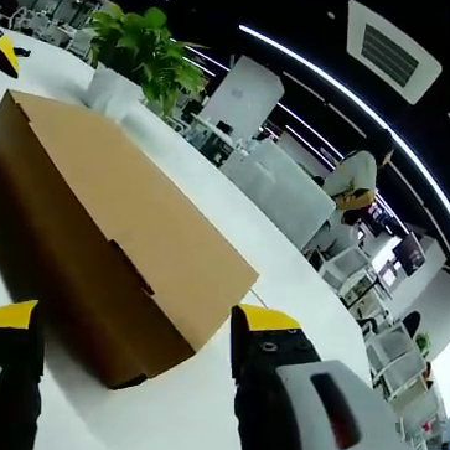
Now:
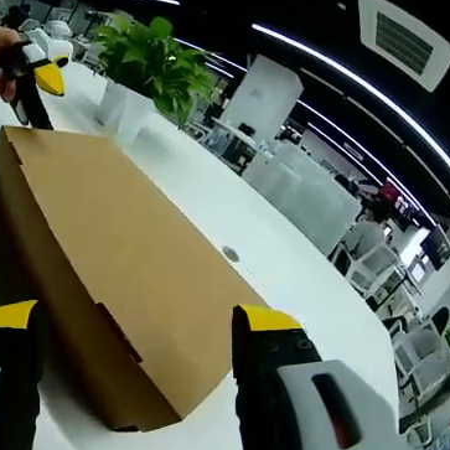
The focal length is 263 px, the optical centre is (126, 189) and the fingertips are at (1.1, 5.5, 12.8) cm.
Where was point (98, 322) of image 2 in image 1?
[110, 261]
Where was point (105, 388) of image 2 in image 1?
[110, 342]
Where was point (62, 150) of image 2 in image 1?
[67, 118]
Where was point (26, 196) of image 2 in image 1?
[36, 153]
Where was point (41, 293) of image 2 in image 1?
[49, 261]
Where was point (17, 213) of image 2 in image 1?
[23, 173]
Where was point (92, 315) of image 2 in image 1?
[103, 259]
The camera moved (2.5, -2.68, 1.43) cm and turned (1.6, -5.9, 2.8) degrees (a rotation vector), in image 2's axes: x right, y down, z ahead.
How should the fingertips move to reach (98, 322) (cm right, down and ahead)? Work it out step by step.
Match in image 1: (110, 261)
Lens distortion: too large to triangulate
Estimated depth: about 13.3 cm
Right of the camera: about -1.6 cm
Down from the camera: about 7.5 cm
Offset = (right, down, depth) - fingertips = (-1.6, 7.5, 13.3) - (1.1, 5.5, 12.8) = (-2.7, 2.0, 0.5) cm
Between the fingers? no
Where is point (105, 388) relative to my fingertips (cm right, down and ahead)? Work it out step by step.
Match in image 1: (110, 342)
Lens distortion: too large to triangulate
Estimated depth: about 13.4 cm
Right of the camera: about -1.3 cm
Down from the camera: about 13.0 cm
Offset = (right, down, depth) - fingertips = (-1.3, 13.0, 13.4) - (1.1, 5.5, 12.8) = (-2.4, 7.5, 0.6) cm
Between the fingers? no
